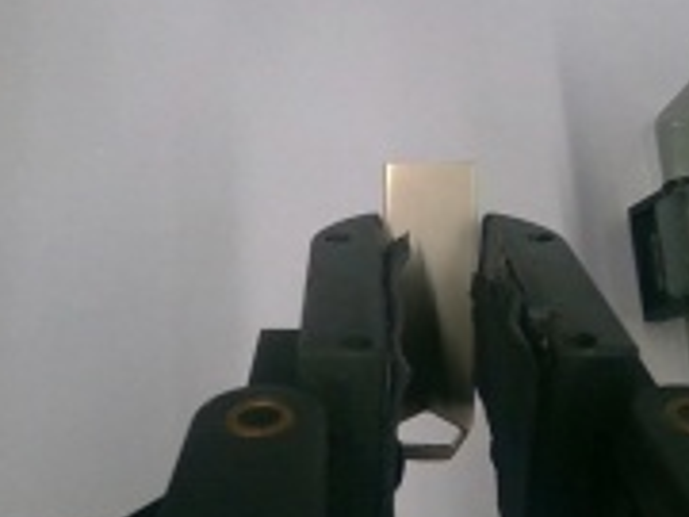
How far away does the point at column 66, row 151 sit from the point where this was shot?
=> 192 mm
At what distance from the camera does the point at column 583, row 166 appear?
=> 195 mm
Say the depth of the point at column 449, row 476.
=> 180 mm
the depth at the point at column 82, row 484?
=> 177 mm
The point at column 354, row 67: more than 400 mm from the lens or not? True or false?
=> false
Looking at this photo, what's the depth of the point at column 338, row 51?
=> 199 mm
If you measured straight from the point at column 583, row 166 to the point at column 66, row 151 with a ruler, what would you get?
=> 121 mm
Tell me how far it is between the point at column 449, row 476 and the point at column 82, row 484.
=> 78 mm
